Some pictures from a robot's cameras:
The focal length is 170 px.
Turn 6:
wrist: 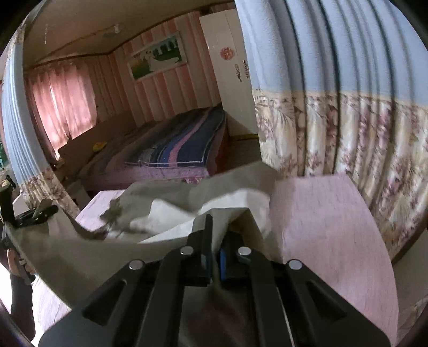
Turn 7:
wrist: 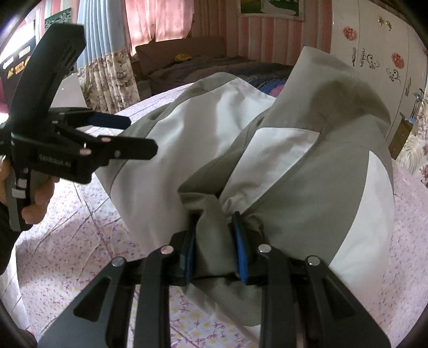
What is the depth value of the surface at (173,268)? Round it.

Its depth is about 3 in.

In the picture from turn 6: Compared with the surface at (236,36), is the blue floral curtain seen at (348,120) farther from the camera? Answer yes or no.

no

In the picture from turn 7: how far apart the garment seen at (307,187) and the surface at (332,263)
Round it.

They're about 2 in apart.

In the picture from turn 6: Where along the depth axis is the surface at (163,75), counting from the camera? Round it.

The camera is 107 in from the surface at (163,75).

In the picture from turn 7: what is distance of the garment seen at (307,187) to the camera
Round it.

Its depth is about 4 in.

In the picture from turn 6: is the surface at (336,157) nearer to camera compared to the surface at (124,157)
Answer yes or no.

yes

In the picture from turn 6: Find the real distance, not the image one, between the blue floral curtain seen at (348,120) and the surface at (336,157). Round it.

Roughly 5 in.

